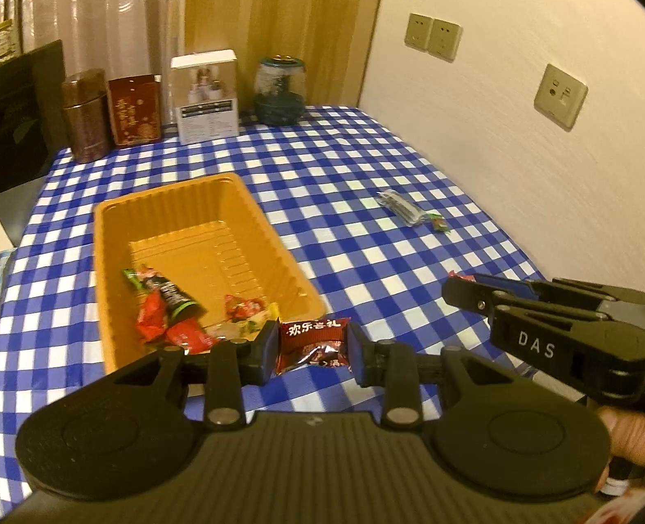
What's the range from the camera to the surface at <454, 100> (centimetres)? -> 54.2 centimetres
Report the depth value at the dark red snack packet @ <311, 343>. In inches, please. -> 5.7 inches
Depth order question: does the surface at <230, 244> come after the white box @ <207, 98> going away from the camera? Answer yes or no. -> no
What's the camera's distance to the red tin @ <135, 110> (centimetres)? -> 49.5 centimetres
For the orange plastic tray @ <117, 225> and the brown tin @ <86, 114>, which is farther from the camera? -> the brown tin
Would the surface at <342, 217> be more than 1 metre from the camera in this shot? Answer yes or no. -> no
